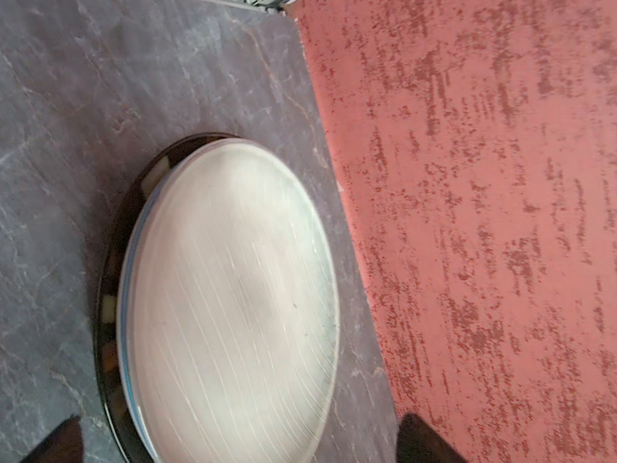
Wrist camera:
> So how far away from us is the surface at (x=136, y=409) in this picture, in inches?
It's roughly 5.6 inches from the lens.
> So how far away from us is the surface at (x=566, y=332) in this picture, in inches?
It's roughly 17.4 inches from the lens.
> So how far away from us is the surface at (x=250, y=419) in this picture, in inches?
It's roughly 8.8 inches from the lens.
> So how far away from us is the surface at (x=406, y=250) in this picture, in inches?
It's roughly 19.1 inches from the lens.
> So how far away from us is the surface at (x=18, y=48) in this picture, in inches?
It's roughly 5.7 inches from the lens.
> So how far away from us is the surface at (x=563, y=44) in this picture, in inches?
It's roughly 14.4 inches from the lens.
